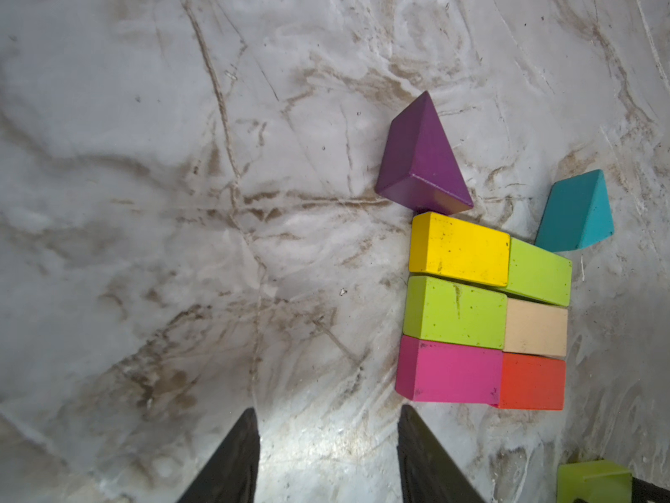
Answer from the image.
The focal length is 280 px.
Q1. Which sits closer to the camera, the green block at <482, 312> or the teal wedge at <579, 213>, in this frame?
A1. The green block.

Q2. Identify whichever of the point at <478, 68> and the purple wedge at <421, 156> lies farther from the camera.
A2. The point at <478, 68>.

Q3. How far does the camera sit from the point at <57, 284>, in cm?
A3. 9.8 cm.

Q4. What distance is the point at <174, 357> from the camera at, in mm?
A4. 111 mm.

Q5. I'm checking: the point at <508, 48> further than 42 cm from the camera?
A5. No.

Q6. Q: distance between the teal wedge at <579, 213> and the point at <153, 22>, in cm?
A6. 25.0 cm.

